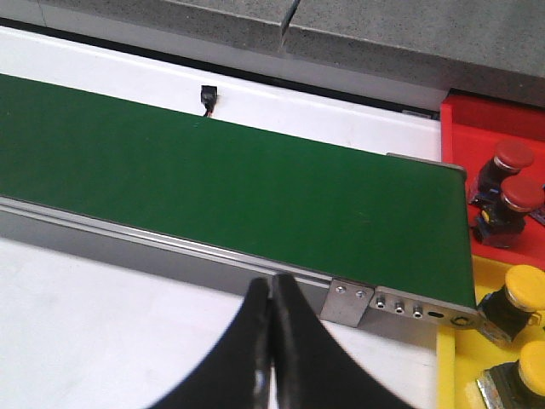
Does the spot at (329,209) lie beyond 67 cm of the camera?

No

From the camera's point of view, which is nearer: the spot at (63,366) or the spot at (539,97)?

The spot at (63,366) is in front.

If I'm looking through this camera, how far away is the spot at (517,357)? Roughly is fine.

Roughly 36 cm.

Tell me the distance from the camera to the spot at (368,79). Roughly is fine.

It's roughly 55 cm from the lens.

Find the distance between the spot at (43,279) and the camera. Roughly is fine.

Somewhere near 38 cm.

